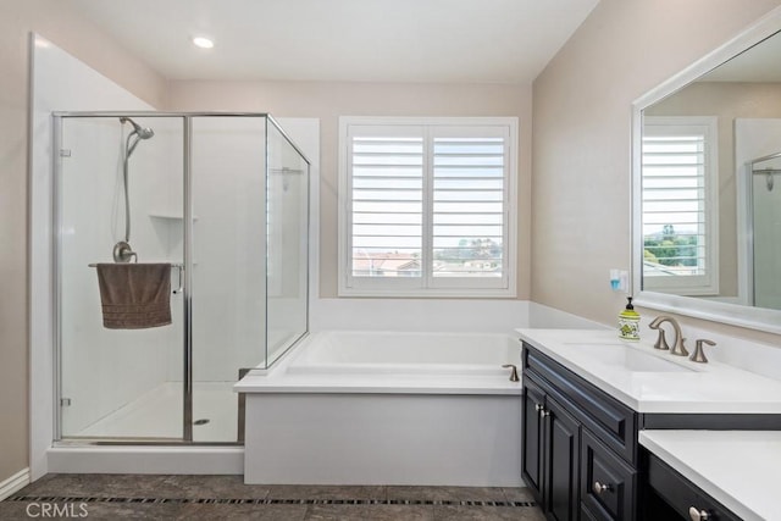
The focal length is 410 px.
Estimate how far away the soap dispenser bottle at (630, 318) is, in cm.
182.1
